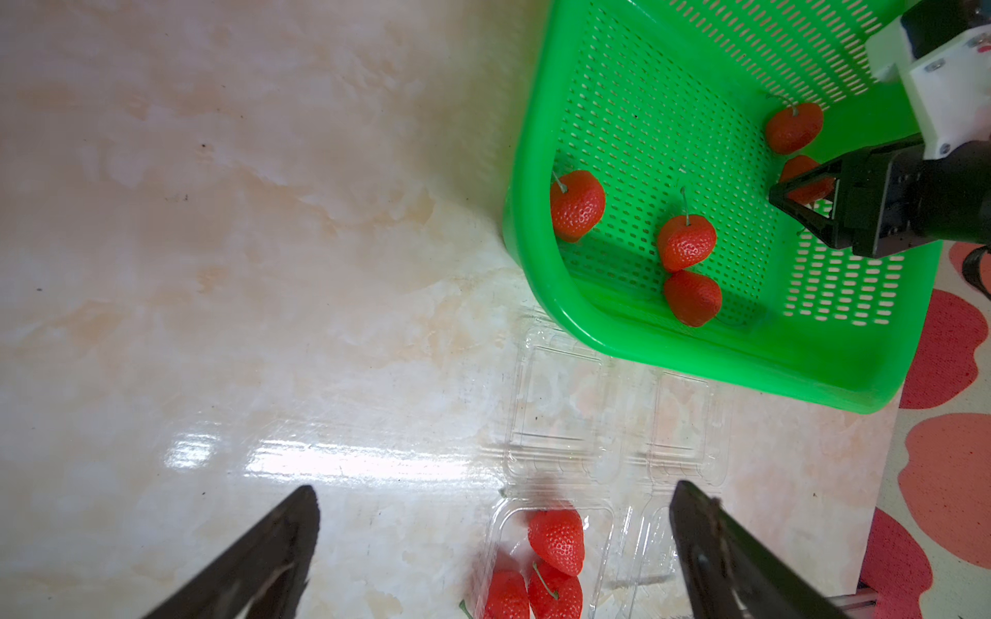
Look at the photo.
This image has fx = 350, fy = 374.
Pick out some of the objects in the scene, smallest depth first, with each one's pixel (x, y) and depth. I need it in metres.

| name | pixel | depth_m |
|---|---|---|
| green plastic basket | [654, 99] | 0.267 |
| clear plastic container | [610, 440] | 0.287 |

